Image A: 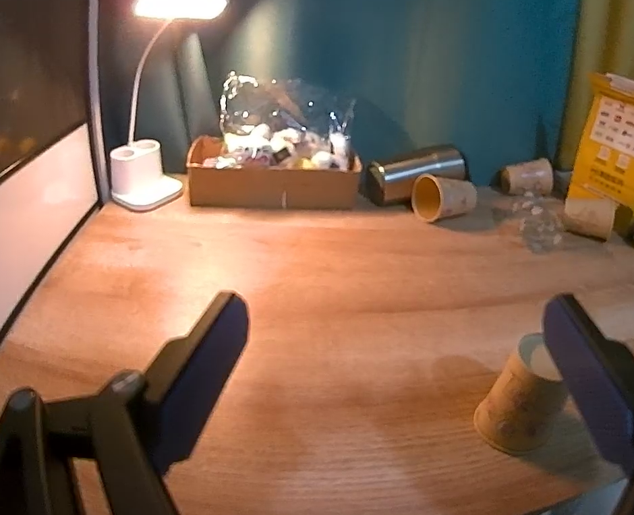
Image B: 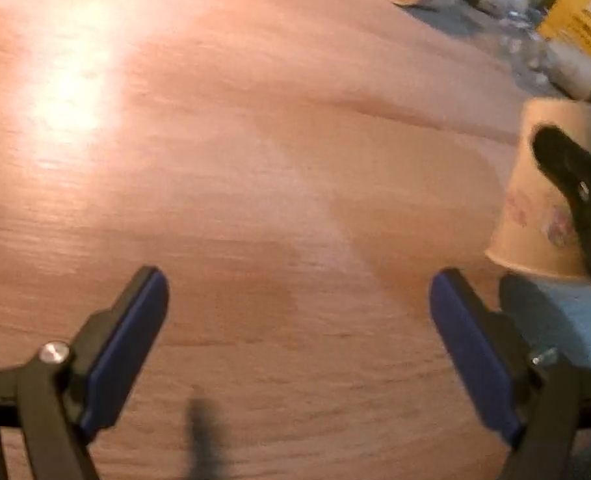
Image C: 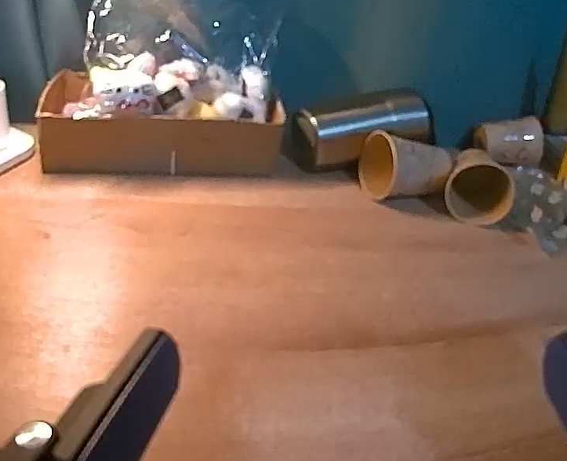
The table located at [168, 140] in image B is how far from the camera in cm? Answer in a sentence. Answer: Seen from the camera, the table located at [168, 140] in image B lies at a depth of 18.4 cm.
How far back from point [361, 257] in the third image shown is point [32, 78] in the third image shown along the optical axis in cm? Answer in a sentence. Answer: The extra depth of point [32, 78] in the third image shown over point [361, 257] in the third image shown is 7.1 cm.
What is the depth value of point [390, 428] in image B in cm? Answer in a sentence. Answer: Point [390, 428] in image B has a depth from the camera of 15.3 cm.
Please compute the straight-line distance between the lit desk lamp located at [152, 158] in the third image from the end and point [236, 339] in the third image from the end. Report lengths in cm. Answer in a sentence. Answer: The 3D distance between the lit desk lamp located at [152, 158] in the third image from the end and point [236, 339] in the third image from the end comes to 57.6 cm.
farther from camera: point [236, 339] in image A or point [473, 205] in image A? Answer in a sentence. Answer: Of point [236, 339] in image A and point [473, 205] in image A, the camera is farther from point [473, 205] in image A.
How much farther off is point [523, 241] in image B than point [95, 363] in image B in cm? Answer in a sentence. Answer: The distance from the camera to point [523, 241] in image B exceeds that to point [95, 363] in image B by 9.1 cm.
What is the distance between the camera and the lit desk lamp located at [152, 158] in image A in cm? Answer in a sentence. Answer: The camera is separated from the lit desk lamp located at [152, 158] in image A by 60.7 cm.
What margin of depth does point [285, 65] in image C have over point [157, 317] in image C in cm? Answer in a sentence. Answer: From the camera, point [285, 65] in image C is more distant than point [157, 317] in image C by 23.9 cm.
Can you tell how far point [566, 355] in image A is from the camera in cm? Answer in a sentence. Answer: Measured from the camera, point [566, 355] in image A is 9.0 cm away.
